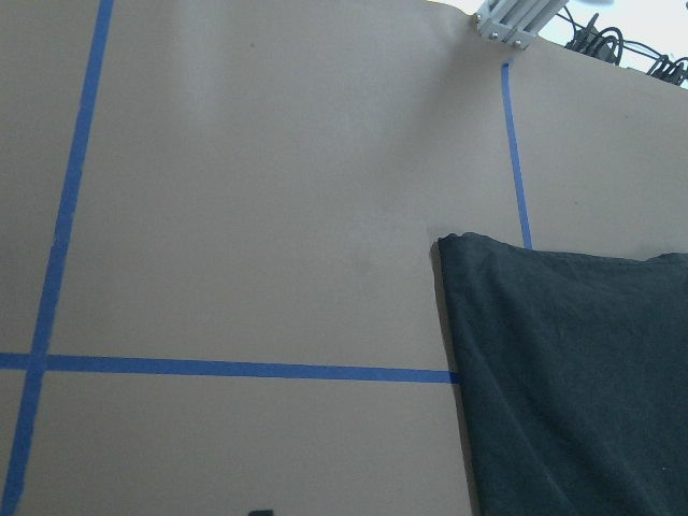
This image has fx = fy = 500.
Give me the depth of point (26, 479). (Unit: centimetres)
29.0
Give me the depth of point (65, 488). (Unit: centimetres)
29.6
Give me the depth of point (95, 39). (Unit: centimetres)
39.3
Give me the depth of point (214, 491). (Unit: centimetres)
32.4
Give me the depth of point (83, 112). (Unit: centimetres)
37.1
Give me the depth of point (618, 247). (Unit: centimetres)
53.6
